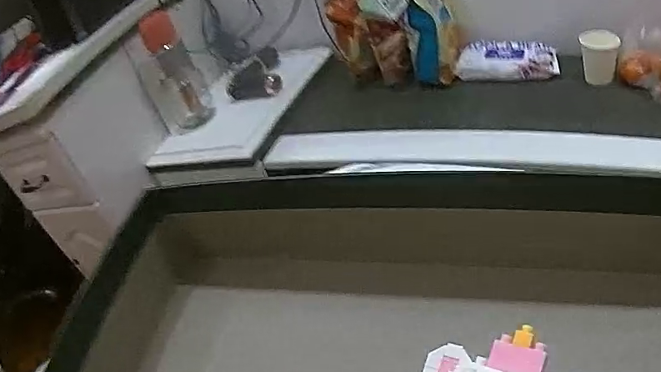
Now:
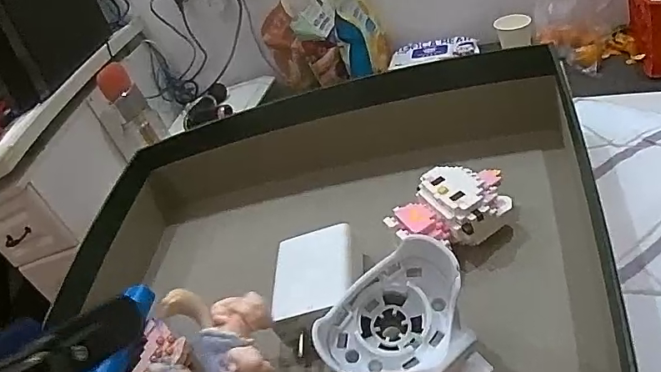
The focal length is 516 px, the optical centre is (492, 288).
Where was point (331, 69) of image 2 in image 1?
[394, 55]
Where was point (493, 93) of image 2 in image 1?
[635, 228]
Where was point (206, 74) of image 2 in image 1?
[259, 35]
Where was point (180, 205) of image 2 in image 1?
[198, 259]
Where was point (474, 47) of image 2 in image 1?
[553, 58]
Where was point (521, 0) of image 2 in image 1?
[610, 16]
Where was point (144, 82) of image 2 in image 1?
[191, 36]
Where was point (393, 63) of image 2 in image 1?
[462, 60]
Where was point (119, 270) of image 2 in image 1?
[112, 346]
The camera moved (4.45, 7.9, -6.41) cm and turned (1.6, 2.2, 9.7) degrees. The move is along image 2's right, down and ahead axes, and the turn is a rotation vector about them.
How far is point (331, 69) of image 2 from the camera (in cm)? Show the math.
Match in image 1: (394, 55)
Lens distortion: too large to triangulate
Depth by eye ≈ 97.1 cm
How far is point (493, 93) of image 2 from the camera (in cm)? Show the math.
Match in image 1: (635, 228)
Lens distortion: too large to triangulate
Depth by eye ≈ 26.8 cm
